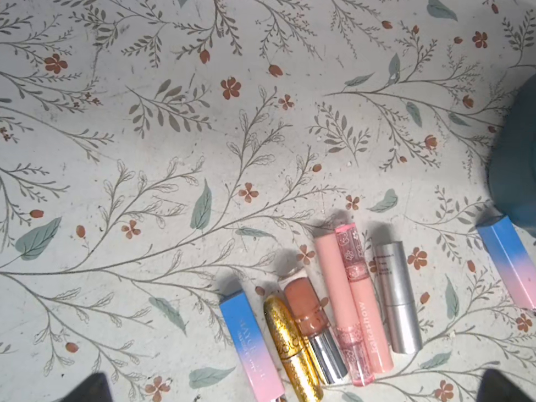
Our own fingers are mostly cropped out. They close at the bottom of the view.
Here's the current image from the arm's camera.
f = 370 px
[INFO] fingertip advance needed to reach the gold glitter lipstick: 0.118m
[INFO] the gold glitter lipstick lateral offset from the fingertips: 0.001m to the left
